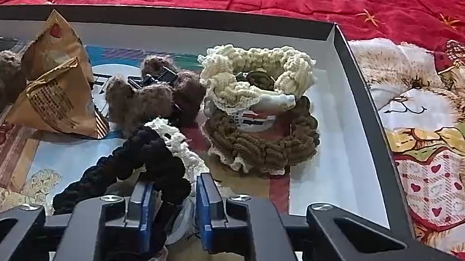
Side to side, the width of the cream knitted scrunchie at (288, 66) is about 6 cm.
In this photo, of the cream knitted scrunchie at (288, 66) and the dark brown scrunchie at (263, 154), the more distant one is the cream knitted scrunchie.
